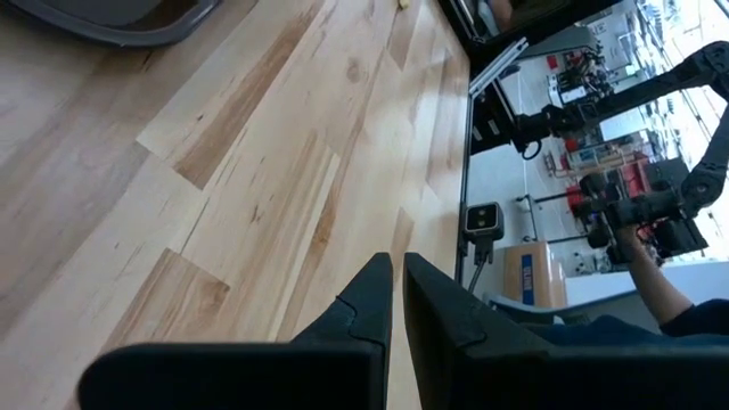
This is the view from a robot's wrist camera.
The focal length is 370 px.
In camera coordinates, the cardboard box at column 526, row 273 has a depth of 320 cm.
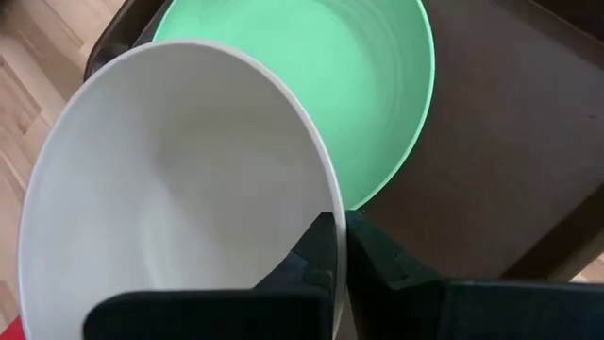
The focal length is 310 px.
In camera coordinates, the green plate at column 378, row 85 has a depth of 25 cm.
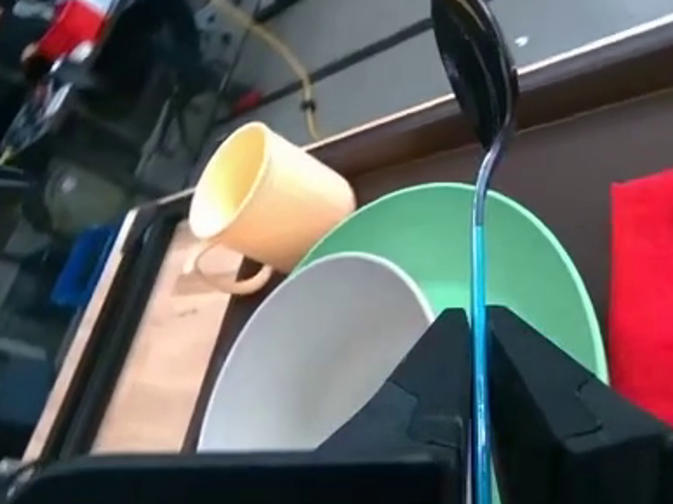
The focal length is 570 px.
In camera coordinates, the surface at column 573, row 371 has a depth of 7 cm.
